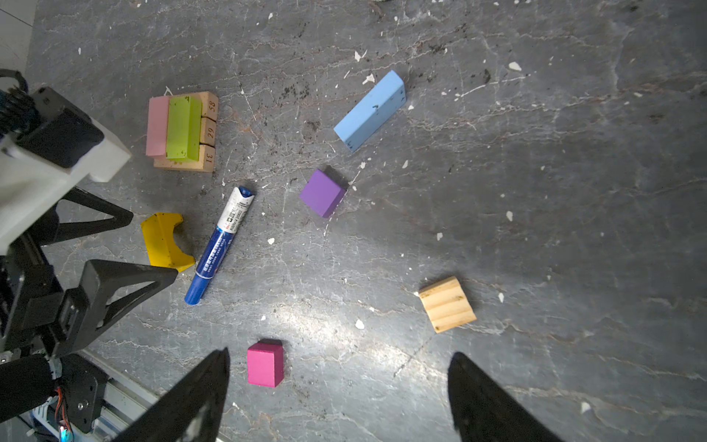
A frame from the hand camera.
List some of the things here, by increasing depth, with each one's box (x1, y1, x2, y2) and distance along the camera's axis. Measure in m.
- natural wooden block: [419, 276, 476, 333], 0.180 m
- blue rectangular block: [334, 71, 406, 153], 0.187 m
- purple cube: [300, 170, 346, 218], 0.215 m
- pink cube: [247, 343, 284, 388], 0.226 m
- blue marker pen: [185, 187, 254, 305], 0.238 m
- green rectangular block: [166, 96, 202, 162], 0.251 m
- yellow arch block: [141, 213, 195, 272], 0.254 m
- natural wooden block: [154, 144, 215, 172], 0.263 m
- light pink rectangular block: [146, 96, 170, 158], 0.264 m
- natural wooden block: [200, 117, 216, 146], 0.266 m
- natural wooden block: [174, 92, 219, 121], 0.266 m

